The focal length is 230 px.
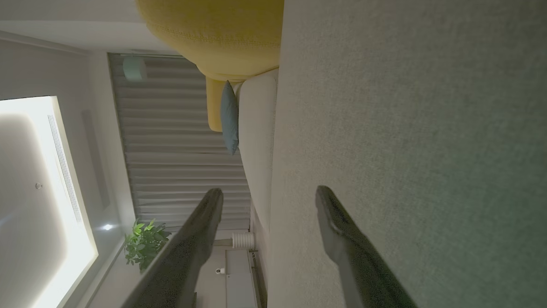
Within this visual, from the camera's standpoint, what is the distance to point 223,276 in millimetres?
3208

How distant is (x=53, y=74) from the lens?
2563 mm

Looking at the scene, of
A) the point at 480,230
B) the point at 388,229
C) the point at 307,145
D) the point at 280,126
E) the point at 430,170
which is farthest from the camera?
the point at 280,126

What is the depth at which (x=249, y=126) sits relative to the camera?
95.2 centimetres

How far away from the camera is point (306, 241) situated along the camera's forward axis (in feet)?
0.822

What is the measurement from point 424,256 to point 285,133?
0.235m

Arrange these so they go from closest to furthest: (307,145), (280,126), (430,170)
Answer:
(430,170) < (307,145) < (280,126)

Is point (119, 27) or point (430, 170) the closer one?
point (430, 170)

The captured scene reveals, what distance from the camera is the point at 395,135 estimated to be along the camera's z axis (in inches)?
5.39

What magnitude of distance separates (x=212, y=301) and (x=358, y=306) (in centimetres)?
341.7

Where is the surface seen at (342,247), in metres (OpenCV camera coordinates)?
(0.023, 0.031, 0.075)

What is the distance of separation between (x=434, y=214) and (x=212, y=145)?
396.5 centimetres

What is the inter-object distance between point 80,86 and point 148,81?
883mm

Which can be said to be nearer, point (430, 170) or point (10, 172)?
point (430, 170)

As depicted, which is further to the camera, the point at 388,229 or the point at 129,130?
the point at 129,130

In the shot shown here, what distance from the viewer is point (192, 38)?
0.528 m

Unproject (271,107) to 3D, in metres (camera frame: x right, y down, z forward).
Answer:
(-0.007, -0.131, 0.671)

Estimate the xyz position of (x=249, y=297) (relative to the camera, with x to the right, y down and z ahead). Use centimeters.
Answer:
(-27.2, 166.5, 249.9)

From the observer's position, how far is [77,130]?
2978 millimetres

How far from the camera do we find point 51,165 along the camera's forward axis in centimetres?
236.5

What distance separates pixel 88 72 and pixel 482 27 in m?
4.343

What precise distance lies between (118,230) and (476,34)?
4.974 meters

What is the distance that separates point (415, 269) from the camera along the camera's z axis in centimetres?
12.3
